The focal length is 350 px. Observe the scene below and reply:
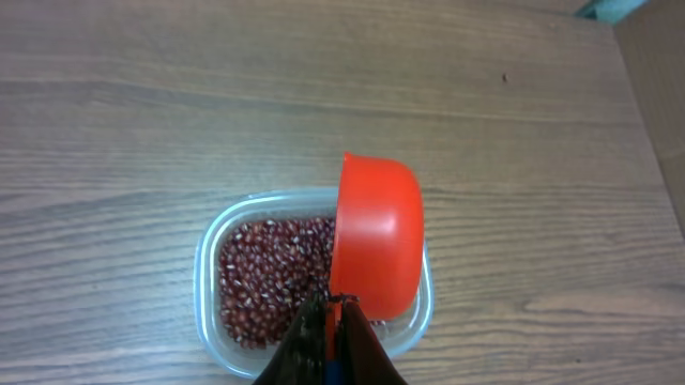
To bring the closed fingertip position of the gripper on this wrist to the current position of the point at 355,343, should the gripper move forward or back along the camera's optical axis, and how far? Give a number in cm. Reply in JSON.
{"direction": "back", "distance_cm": 2.7}

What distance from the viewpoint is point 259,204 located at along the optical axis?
0.768 ft

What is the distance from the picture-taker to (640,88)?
0.462 m

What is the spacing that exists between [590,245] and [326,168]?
30.6 cm

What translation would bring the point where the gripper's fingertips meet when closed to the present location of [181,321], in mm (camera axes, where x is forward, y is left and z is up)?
(172, 122, -66)

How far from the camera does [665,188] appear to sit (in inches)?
17.11

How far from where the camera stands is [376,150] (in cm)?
34.8

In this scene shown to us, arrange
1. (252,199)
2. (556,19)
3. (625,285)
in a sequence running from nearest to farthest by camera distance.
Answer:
(252,199) → (625,285) → (556,19)

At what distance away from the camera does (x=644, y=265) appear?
1.293 ft

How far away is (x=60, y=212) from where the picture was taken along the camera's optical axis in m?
0.266

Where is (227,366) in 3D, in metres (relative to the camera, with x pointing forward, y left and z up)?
(0.203, 0.066, -0.103)

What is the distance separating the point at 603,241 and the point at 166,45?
0.503 metres

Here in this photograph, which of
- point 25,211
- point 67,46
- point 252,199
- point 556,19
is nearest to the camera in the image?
point 252,199

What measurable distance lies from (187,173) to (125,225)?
0.204ft

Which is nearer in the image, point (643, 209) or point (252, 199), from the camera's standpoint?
point (252, 199)

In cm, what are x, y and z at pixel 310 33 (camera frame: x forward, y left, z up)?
(36.6, 3.0, 16.6)

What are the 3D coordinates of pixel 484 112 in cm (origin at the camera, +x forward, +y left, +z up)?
(39.5, -16.5, 8.9)

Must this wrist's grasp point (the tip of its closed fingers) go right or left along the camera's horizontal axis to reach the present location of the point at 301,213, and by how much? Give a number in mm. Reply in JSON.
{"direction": "left", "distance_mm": 29}

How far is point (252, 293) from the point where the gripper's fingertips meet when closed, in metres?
0.164

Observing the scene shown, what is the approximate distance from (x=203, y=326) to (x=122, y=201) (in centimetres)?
14.0

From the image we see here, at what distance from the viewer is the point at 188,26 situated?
1.096 ft

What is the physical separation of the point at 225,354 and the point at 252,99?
0.222 m

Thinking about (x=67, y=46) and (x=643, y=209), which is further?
(x=643, y=209)

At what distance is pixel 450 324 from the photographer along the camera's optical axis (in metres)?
0.319

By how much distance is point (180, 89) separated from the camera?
0.315 metres

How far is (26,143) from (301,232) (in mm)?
229

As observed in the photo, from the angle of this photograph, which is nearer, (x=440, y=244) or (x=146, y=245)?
(x=146, y=245)
